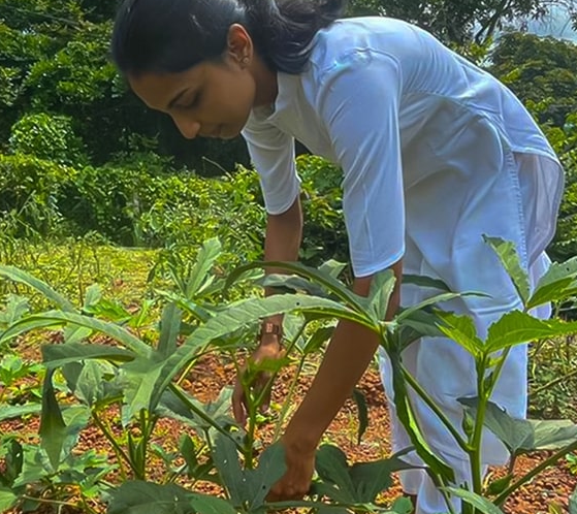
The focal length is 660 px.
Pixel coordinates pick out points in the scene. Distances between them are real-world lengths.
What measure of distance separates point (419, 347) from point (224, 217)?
7.20 ft

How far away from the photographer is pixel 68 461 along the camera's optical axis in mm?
1009

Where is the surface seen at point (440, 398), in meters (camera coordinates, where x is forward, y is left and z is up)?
(1.04, -0.24, -0.22)

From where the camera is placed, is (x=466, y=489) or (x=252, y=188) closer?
(x=466, y=489)

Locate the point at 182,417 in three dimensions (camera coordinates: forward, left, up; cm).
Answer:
(84, 13, -20)

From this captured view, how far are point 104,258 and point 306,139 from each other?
2745mm

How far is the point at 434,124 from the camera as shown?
1.06 metres

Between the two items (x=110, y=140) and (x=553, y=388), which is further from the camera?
(x=110, y=140)

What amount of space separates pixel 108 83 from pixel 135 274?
25.5 ft

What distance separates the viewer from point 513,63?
9.14 meters

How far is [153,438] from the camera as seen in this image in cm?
138

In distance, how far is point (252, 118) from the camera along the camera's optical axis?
1151mm

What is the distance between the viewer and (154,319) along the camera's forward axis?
1.65 meters

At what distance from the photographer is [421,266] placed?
3.65ft

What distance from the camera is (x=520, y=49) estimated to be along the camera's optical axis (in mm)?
10556

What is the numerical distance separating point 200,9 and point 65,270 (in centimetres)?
207

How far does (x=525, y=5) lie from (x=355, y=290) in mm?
12551

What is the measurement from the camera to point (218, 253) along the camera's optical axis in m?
1.06

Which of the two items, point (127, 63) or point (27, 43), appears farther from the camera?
point (27, 43)

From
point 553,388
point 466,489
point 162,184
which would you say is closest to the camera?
point 466,489

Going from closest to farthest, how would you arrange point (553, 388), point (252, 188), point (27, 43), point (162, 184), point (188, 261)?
1. point (553, 388)
2. point (188, 261)
3. point (252, 188)
4. point (162, 184)
5. point (27, 43)

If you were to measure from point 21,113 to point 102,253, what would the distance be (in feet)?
24.1

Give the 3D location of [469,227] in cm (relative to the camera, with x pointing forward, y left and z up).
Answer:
(105, -29, 5)
